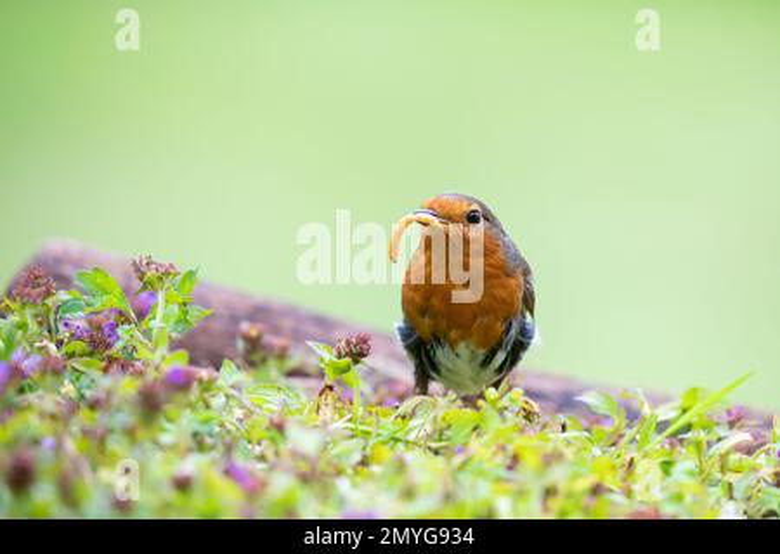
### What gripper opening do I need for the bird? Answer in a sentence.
Width-wise, the bird comes in at 2.8 in.

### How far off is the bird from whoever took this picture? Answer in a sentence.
Measured from the camera, the bird is 33.7 in away.

